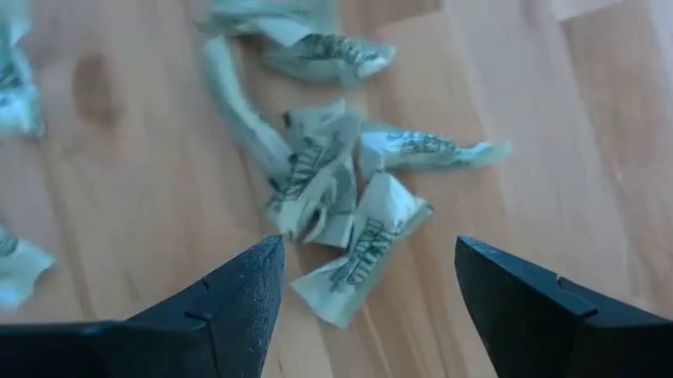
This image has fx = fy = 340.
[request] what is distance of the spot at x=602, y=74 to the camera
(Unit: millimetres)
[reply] Around 142 millimetres
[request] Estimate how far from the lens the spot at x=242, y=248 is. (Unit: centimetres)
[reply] Around 14.1 centimetres
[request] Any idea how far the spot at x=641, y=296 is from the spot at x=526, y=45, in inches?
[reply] Around 4.5 inches
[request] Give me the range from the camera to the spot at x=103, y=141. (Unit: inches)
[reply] Around 5.7 inches
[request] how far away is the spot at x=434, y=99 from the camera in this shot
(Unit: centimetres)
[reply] Around 14.2 centimetres
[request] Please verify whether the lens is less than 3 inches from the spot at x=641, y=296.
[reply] No
